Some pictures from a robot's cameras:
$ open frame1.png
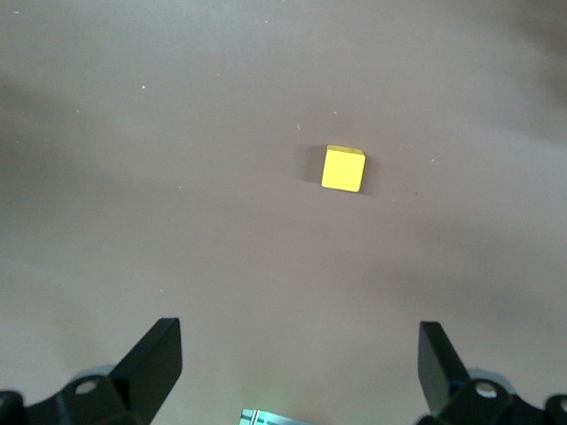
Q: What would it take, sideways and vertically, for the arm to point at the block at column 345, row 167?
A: That's 3.3 cm right and 3.8 cm up.
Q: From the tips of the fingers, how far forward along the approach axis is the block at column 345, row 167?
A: Close to 37.0 cm.
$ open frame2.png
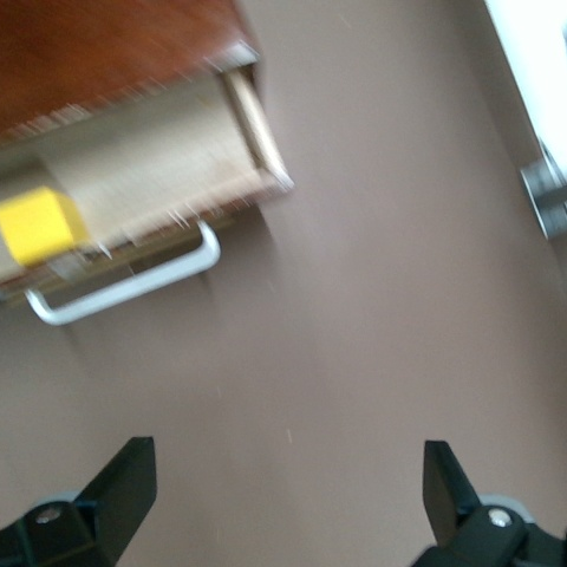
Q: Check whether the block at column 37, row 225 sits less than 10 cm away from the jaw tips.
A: no
